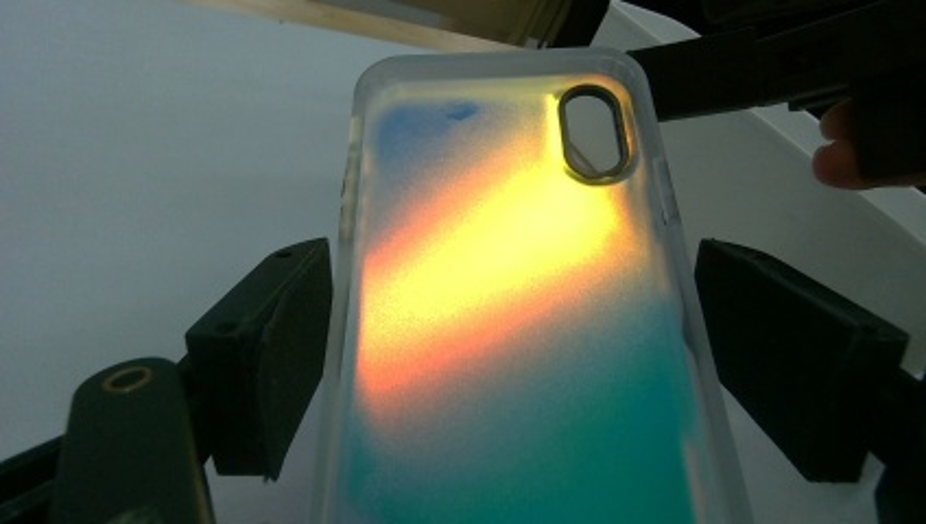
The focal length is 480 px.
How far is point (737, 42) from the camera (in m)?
0.143
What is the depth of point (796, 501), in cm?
20.2
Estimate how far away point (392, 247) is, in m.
0.088
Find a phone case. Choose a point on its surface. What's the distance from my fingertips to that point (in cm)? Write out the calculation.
Where the fingertips would meet: pixel (505, 270), depth ≈ 11.2 cm
Phone case: pixel (523, 409), depth ≈ 7.4 cm
Ahead = object depth - fingertip depth = 7.4 - 11.2 = -3.8 cm
Right of the fingertips ≈ 0.0 cm
Down from the fingertips ≈ 2.1 cm
Total distance = √(ahead² + right² + down²) = √((-3.8)² + 0.0² + 2.1²) = 4.3 cm
